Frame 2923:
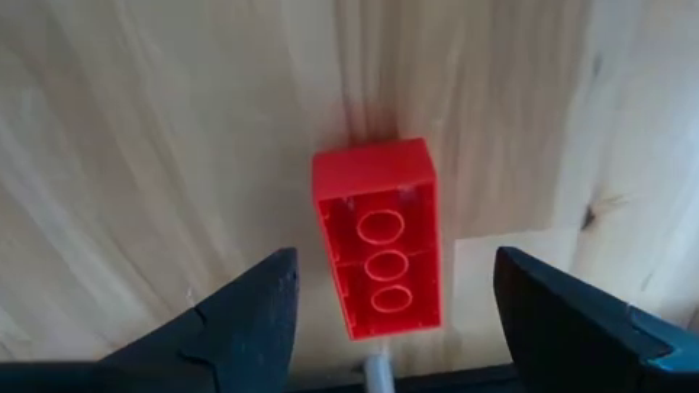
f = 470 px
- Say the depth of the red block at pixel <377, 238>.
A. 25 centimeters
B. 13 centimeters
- B
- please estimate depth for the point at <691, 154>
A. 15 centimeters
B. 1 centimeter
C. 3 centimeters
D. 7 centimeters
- A
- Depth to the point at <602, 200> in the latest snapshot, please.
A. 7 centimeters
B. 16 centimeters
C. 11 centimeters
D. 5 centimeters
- B
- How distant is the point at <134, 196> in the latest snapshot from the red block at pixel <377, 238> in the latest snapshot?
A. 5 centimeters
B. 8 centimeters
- B
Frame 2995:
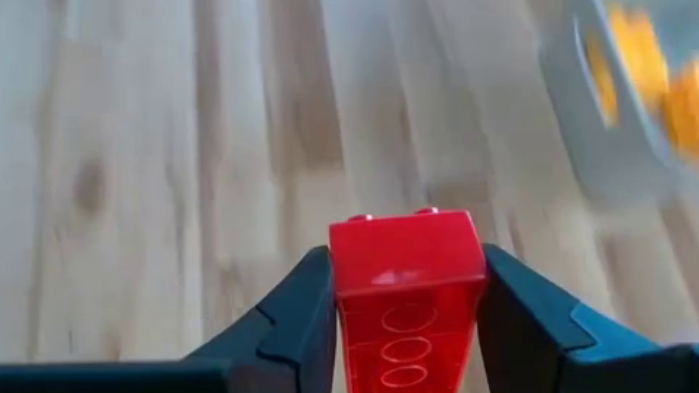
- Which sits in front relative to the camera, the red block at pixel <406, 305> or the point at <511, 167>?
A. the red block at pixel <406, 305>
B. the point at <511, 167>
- A
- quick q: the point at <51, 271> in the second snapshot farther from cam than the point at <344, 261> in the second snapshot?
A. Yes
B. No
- A
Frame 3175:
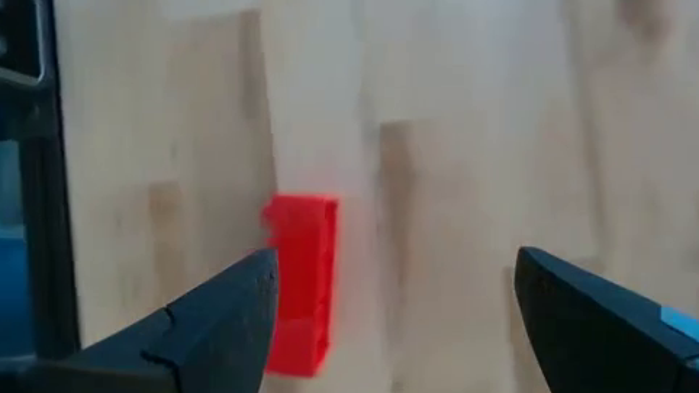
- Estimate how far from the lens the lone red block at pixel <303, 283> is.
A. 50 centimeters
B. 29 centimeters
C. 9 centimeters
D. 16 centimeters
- D
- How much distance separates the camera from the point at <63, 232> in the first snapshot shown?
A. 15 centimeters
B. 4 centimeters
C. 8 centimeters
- A
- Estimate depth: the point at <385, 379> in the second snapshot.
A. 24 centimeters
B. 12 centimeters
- B
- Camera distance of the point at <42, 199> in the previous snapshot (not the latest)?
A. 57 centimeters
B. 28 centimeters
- B
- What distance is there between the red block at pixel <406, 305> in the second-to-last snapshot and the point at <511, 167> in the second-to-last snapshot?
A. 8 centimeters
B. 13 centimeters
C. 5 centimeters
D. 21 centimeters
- D
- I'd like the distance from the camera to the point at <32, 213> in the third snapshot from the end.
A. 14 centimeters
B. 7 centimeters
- A
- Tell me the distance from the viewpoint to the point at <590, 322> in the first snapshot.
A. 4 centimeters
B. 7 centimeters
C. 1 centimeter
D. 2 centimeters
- B
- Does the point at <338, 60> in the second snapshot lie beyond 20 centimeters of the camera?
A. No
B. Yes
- B
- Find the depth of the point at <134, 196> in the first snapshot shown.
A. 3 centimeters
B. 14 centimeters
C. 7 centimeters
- B
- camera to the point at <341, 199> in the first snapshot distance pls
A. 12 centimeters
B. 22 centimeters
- A
